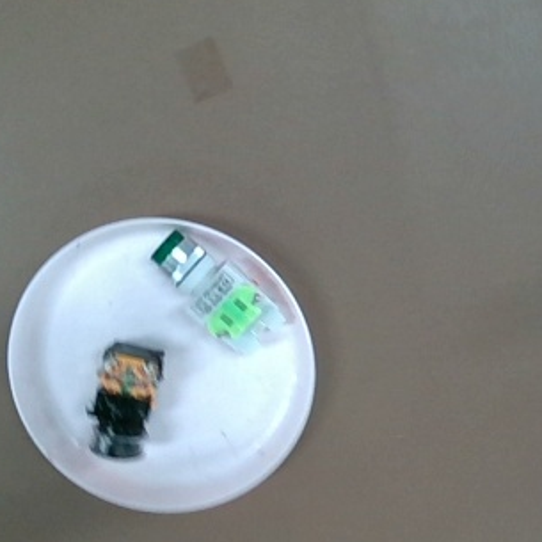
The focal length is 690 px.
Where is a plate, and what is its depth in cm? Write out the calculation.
Location: (228, 420)
Edges: (7, 365), (315, 365)
Apparent span = 315 − 7 = 308 px
True span ≈ 18.6 cm
Depth = focal length × true span / apparent span = 690 × 18.6 / 308 = 41.7 cm
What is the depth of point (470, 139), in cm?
40.2
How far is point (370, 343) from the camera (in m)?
0.43
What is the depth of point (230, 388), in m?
0.44
